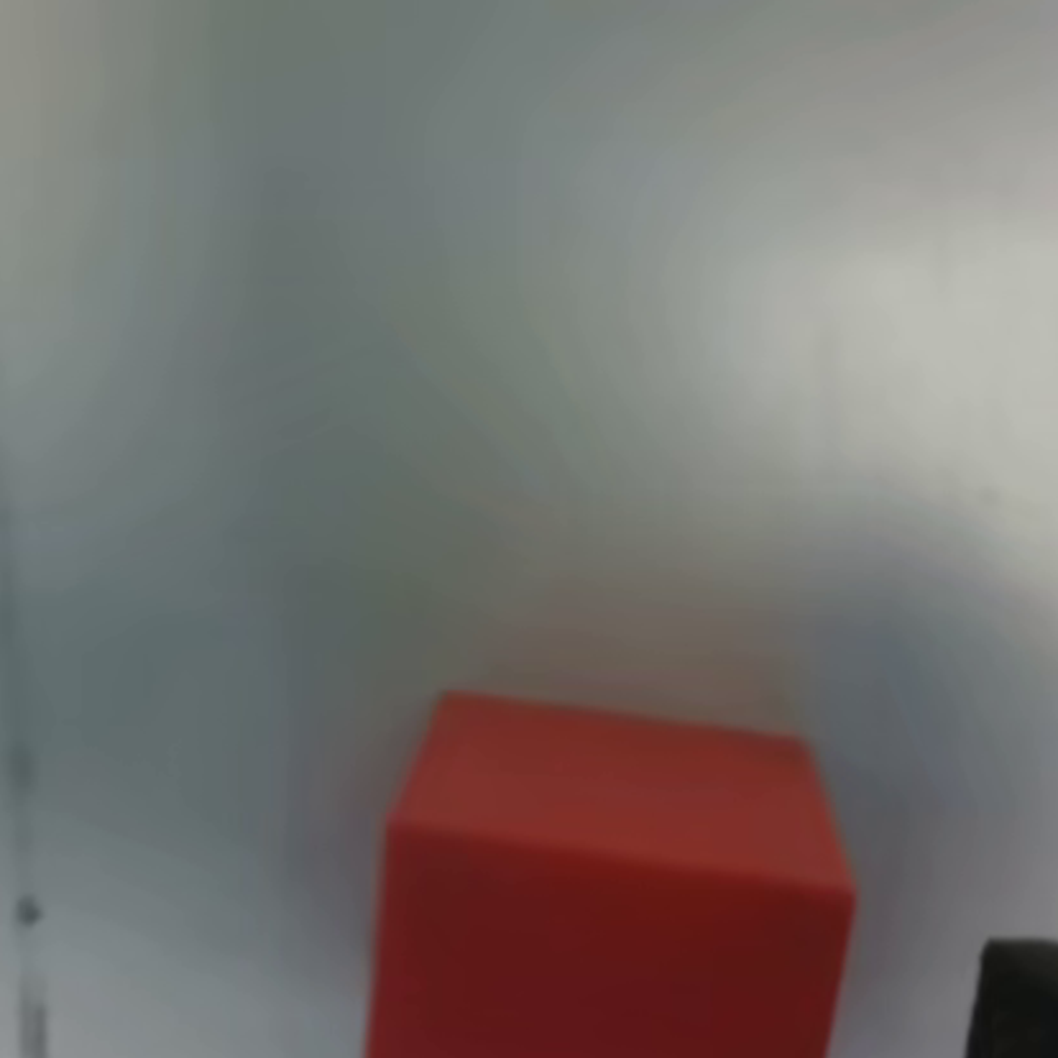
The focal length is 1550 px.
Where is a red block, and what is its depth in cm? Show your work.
Position in the image: (617, 895)
Opposite edges: (380, 943), (833, 1006)
Apparent size = √((833 - 380)² + (1006 - 943)²) = 457 px
Real size ≈ 4.5 cm
Distance from the camera = focal length × real size / apparent size = 1550 × 4.5 / 457 = 15.3 cm
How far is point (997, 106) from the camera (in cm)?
15.0
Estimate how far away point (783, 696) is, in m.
0.17
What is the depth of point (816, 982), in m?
0.15
